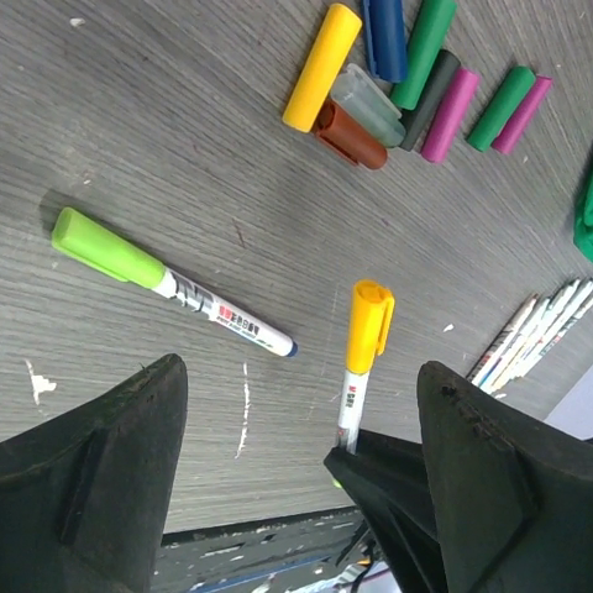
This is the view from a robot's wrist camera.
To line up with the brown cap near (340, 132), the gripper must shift right.
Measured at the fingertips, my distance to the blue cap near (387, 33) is 12.1 centimetres.
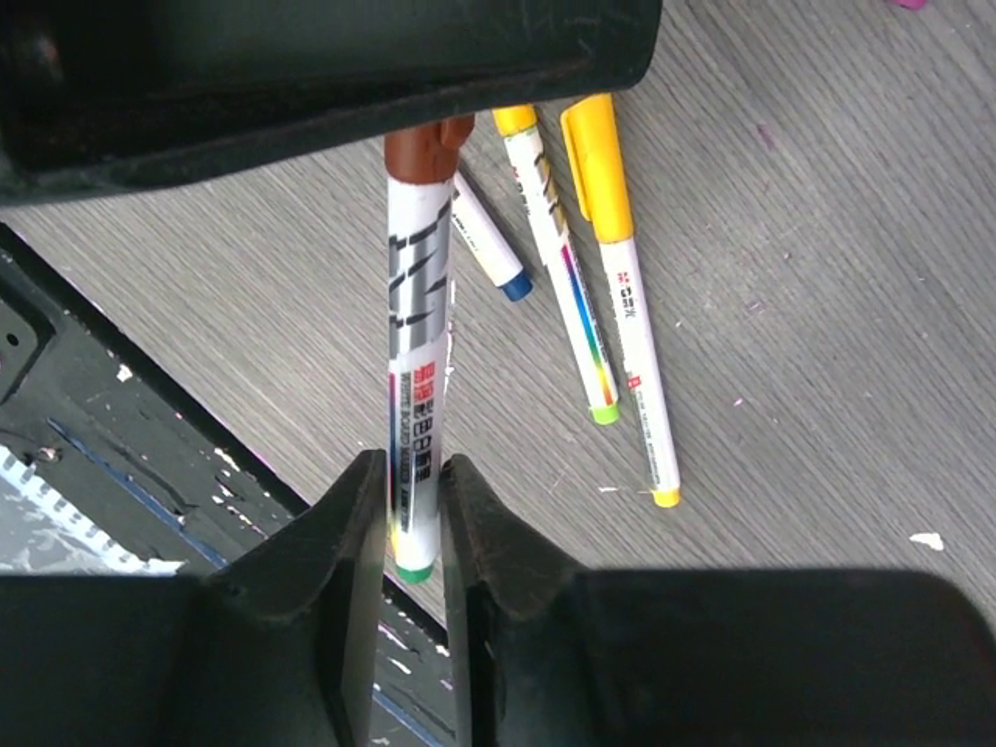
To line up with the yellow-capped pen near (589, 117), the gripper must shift right.
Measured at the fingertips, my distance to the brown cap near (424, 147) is 7.5 centimetres.
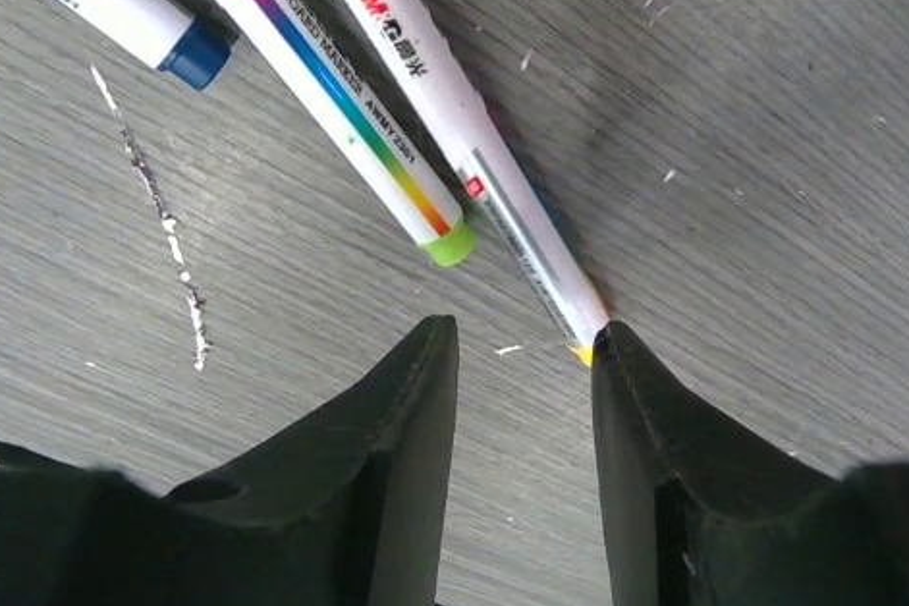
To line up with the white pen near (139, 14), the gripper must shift left.
